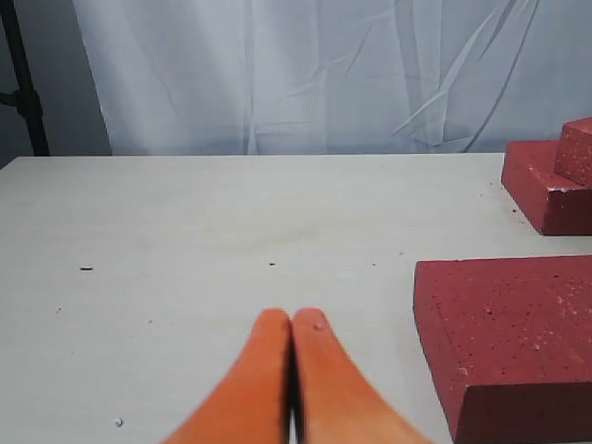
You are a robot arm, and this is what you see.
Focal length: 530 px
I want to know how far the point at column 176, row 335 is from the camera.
39.9 cm

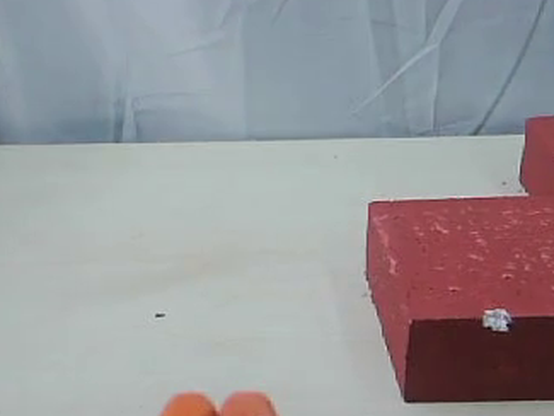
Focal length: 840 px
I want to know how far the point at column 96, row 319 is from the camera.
46.5 cm

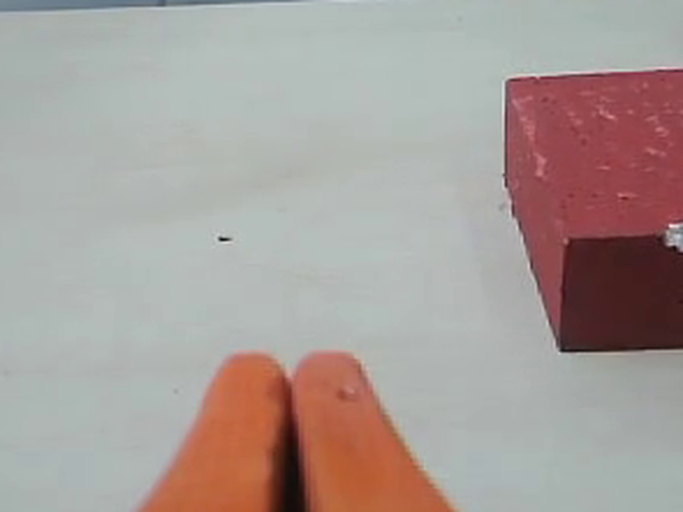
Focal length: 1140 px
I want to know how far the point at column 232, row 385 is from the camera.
10.9 cm

